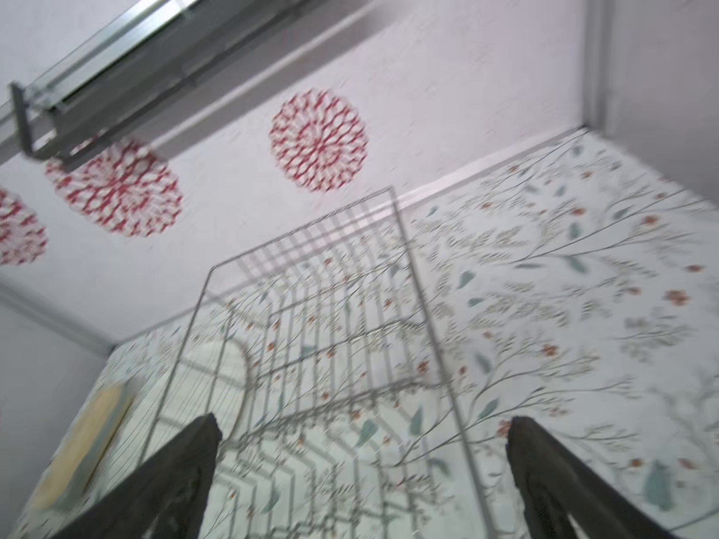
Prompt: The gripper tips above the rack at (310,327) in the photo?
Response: No.

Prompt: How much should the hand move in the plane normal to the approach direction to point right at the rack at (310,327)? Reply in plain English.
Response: To center the rack at (310,327) on the tool axis, the gripper moves 86 mm left and 224 mm down.

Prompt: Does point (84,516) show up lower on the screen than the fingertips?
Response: Yes.

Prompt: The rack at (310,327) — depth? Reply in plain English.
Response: The depth at the rack at (310,327) is 496 mm.

